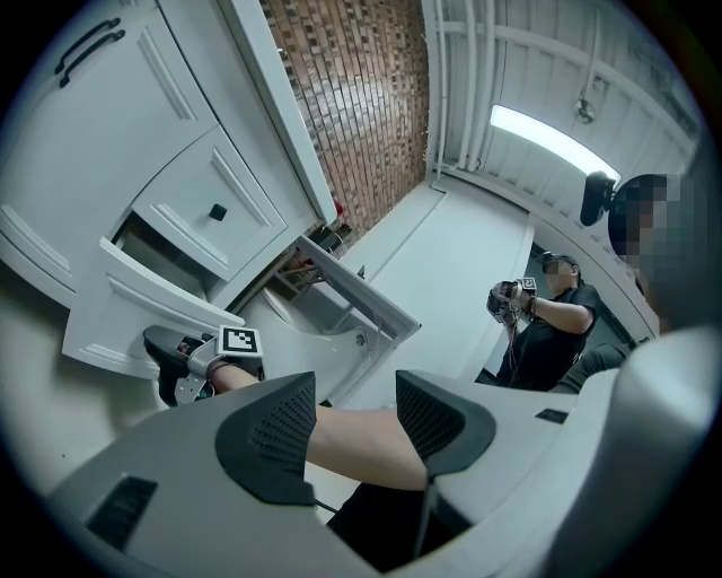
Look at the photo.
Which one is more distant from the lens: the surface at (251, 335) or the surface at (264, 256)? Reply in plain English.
The surface at (264, 256), it's more distant.
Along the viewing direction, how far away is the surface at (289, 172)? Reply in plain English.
It's 0.331 m away.
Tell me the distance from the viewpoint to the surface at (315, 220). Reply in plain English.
About 0.471 m from the camera.
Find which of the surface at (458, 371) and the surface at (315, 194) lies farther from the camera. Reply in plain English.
The more distant is the surface at (458, 371).
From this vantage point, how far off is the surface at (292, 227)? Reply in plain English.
It's roughly 0.437 m from the lens.
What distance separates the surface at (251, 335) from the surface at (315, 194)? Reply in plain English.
It comes to 0.344 m.
